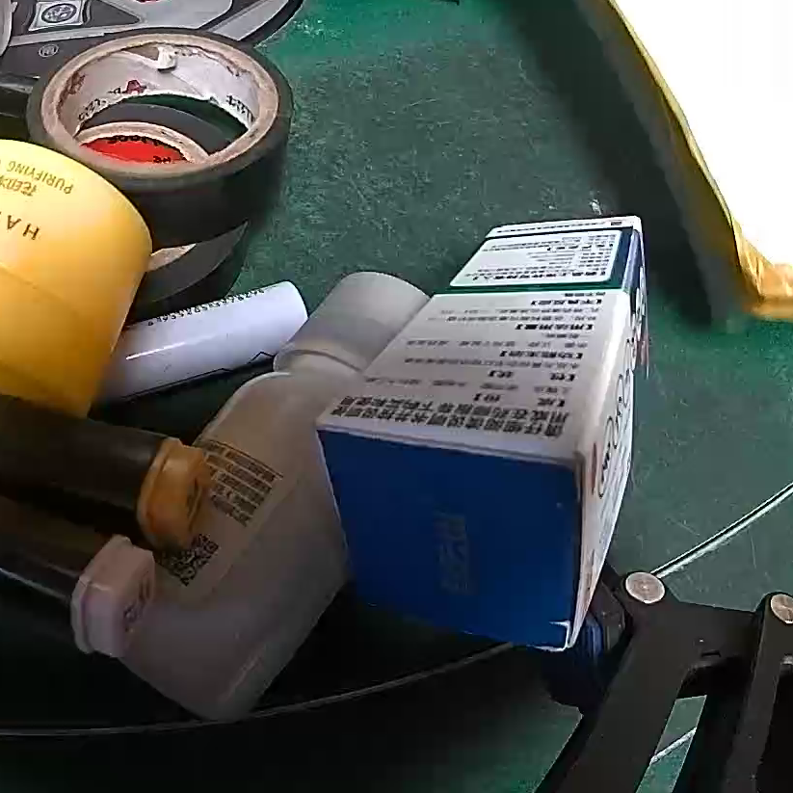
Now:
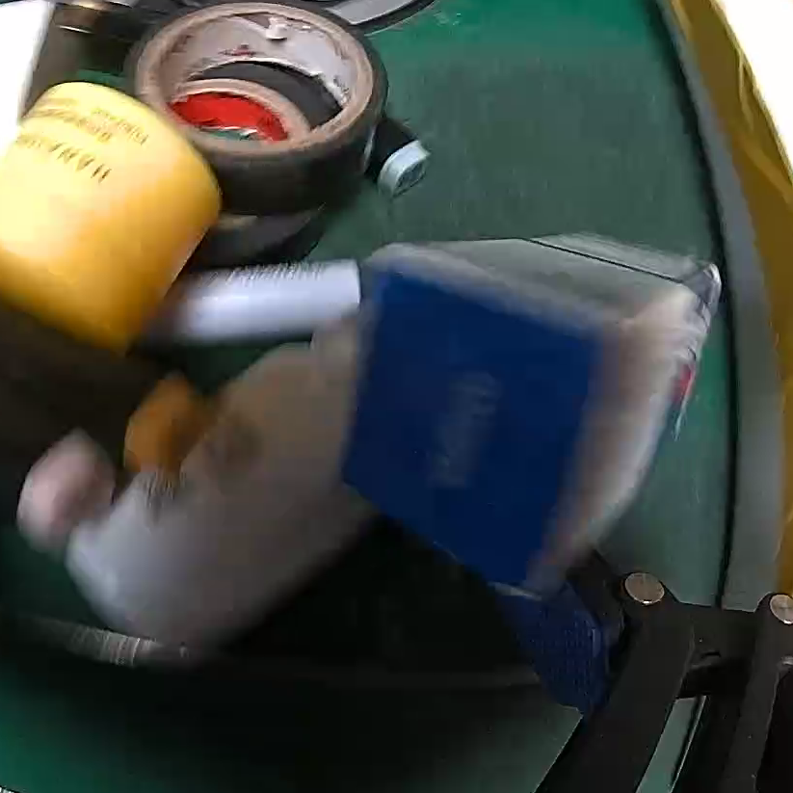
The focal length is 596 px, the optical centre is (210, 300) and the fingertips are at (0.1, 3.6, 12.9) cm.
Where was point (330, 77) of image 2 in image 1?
[224, 98]
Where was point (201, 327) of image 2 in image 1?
[154, 378]
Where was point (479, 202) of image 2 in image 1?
[389, 193]
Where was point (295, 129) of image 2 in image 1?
[199, 157]
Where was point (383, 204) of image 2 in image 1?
[298, 215]
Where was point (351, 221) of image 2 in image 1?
[270, 238]
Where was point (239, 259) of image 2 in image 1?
[174, 296]
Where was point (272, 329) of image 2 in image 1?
[228, 360]
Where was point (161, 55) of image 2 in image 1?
[58, 100]
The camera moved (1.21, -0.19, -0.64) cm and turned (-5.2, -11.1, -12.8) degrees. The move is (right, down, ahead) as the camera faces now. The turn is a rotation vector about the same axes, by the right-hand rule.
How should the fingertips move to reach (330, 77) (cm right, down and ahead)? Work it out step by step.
In image 1: (224, 98)
Lens distortion: too large to triangulate
Depth by eye ≈ 13.7 cm
Right of the camera ≈ 3.0 cm
Down from the camera ≈ -5.5 cm
Offset = (right, down, depth) - fingertips = (3.0, -5.5, 13.7) - (0.1, 3.6, 12.9) = (2.9, -9.1, 0.8) cm
Between the fingers? no
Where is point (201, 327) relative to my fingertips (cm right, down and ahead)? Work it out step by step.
In image 1: (154, 378)
Lens distortion: small
Without the rotation = (154, 378) rotated by (5.2, 11.1, 12.8) degrees = (259, 322)
Shift in x = 259 - 201 = 58 px
Pixels from centre = 259 - 210 = 49 px
Depth = (focal length × move right - pixels from centre × move ahead) / shift = (596 × 1.21 - 49 × (-0.64)) / 58 = (721.16 - (-31.36)) / 58 = 752.52 / 58 = 13.0 cm
Right of the camera = (x - centre x) × depth / focal length = (201 - 210) × 13.0 / 596 = -0.2 cm
Down from the camera = (y - centre y) × depth / focal length = (327 - 300) × 13.0 / 596 = 0.6 cm
Offset = (right, down, depth) - fingertips = (-0.2, 0.6, 13.0) - (0.1, 3.6, 12.9) = (-0.3, -3.0, 0.1) cm
Between the fingers? no
